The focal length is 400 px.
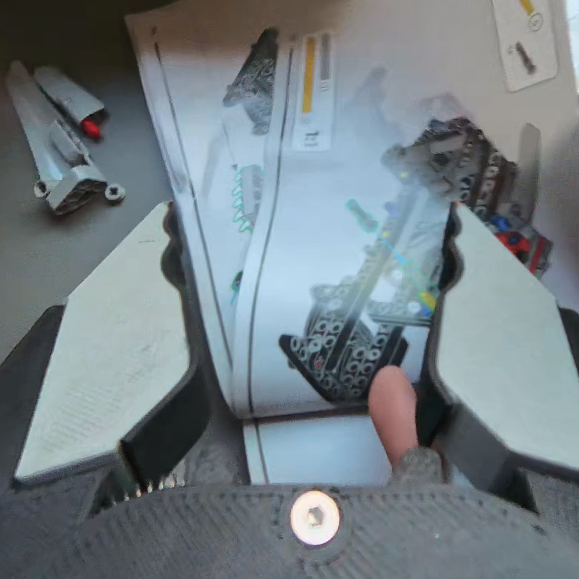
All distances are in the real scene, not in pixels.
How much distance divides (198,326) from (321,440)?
0.216 ft

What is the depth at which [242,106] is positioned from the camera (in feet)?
0.584

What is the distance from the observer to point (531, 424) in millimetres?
66

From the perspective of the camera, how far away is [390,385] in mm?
121

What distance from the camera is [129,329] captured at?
0.278 feet

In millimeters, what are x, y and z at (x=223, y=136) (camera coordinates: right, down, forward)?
(-29, -70, 177)

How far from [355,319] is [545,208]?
0.072 meters

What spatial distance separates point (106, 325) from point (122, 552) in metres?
0.045

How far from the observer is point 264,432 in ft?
0.527

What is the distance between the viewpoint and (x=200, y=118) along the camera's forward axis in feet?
0.588

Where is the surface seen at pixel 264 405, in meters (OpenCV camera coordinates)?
(-0.008, 0.040, 0.152)

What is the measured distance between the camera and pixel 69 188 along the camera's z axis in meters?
0.173

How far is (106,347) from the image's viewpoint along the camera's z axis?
82 mm

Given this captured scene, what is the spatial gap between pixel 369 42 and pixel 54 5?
0.164 meters

